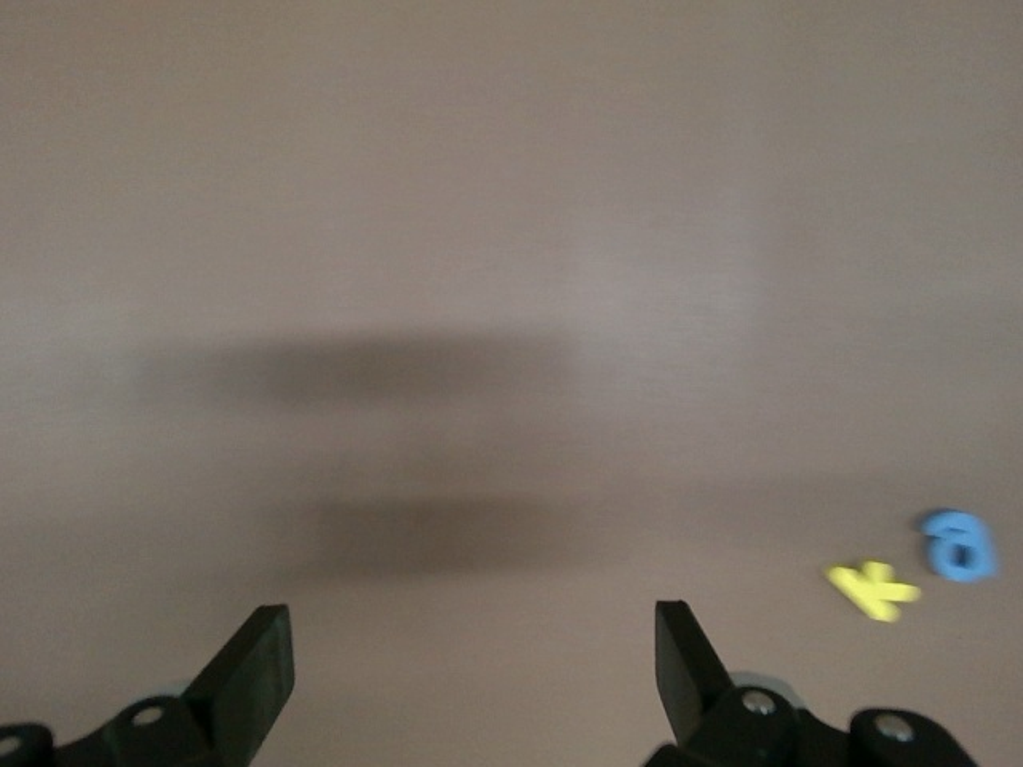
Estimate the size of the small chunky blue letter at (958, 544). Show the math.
Physical size ≈ 3.5 cm
Opposite edges: (951, 510), (966, 582)
Size in the image = √((966 − 951)² + (582 − 510)²) = 74 px
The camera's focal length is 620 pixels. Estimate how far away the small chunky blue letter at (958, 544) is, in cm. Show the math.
Distance from the camera = focal length × physical size / size in the image = 620 × 3.5 / 74 = 29.3 cm
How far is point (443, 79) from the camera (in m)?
0.27
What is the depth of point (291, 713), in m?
0.29
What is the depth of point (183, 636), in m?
0.29
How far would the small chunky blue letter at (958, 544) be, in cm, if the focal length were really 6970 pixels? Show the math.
Distance from the camera = focal length × physical size / size in the image = 6970 × 3.5 / 74 = 329.7 cm
